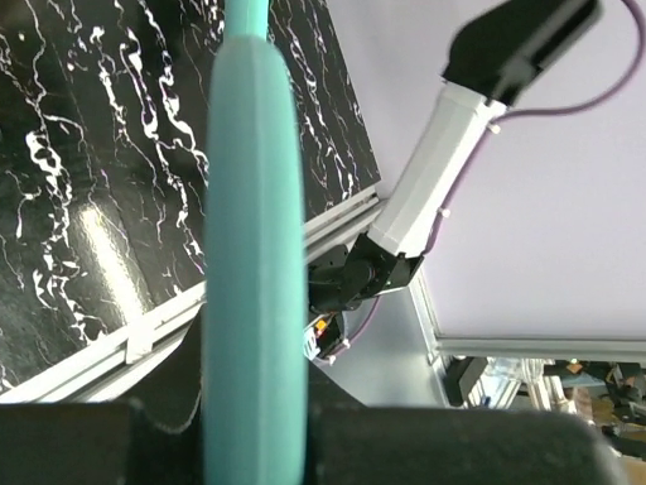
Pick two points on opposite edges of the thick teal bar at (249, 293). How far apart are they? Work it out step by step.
Physical size ≈ 1.3 cm
Edges: (207, 293), (305, 293)
Size in pixels = 305 - 207 = 98 px
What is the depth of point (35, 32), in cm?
46.2
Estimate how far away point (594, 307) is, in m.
0.76
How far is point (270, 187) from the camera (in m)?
0.06
